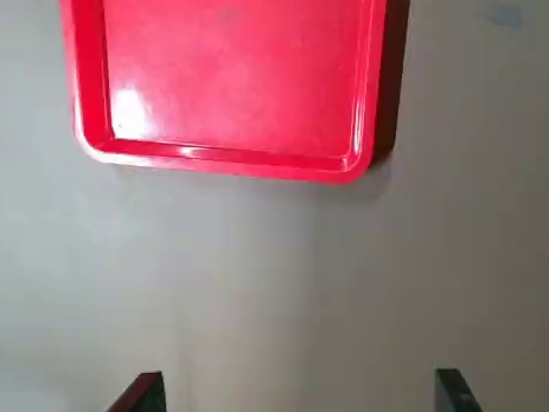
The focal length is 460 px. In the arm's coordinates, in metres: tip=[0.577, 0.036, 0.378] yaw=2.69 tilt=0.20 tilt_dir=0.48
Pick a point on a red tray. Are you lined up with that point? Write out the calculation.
Red tray: pixel (225, 44)
Spot straight below the gripper: (360, 177)
Error right in the picture ≈ -0.146 m
Error up in the picture ≈ 0.136 m
Picture right, in the arm's axes = (cos(yaw), sin(yaw)) = (cos(2.69), sin(2.69)) = (-0.900, 0.436)
Picture up, in the arm's axes = (-sin(yaw), cos(yaw)) = (-0.436, -0.900)
Move = error right × picture right + error up × picture up = -0.146 × (-0.900, 0.436) + 0.136 × (-0.436, -0.900) = (0.072, -0.186) m
Goal = tip + move = (0.577, 0.036) + (0.072, -0.186) = (0.649, -0.150) m
Distance to move = √(0.072² + (-0.186)²) = 0.199 m
Lined up (within 0.02 m)? 0.199 ≥ 0.02, so no
